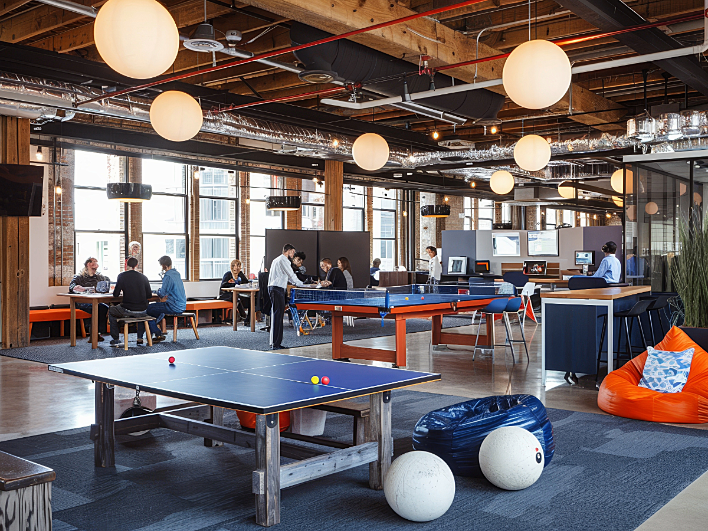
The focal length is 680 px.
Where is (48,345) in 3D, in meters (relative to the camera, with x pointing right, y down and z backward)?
(-4.93, 1.29, -10.87)

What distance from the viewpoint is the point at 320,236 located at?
47.3 feet

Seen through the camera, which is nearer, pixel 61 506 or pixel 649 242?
pixel 61 506

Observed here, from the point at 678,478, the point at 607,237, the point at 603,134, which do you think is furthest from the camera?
the point at 607,237

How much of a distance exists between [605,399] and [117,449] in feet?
13.6

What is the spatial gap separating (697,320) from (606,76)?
448 cm

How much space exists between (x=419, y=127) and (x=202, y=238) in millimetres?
5961

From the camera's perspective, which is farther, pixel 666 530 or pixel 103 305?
pixel 103 305

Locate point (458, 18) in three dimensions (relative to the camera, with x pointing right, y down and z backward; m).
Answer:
(1.14, -2.70, -7.39)

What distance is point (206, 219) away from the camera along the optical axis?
16234 mm

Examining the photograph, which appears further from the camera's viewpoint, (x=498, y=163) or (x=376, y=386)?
(x=498, y=163)

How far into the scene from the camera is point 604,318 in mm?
7191

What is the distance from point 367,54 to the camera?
269 inches

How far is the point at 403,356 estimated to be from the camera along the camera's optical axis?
811cm

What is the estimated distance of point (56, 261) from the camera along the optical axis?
1302cm

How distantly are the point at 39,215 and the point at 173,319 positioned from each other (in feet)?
9.68

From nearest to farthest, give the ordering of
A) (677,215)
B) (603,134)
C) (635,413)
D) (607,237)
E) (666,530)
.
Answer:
(666,530), (635,413), (677,215), (603,134), (607,237)

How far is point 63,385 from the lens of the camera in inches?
294

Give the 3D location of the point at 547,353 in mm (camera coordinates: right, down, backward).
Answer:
(2115, 965, -7387)

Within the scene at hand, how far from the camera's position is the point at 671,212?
349 inches

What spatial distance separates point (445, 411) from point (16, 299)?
8193 millimetres

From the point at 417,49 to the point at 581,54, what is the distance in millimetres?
2282

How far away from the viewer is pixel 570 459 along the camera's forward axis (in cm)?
464
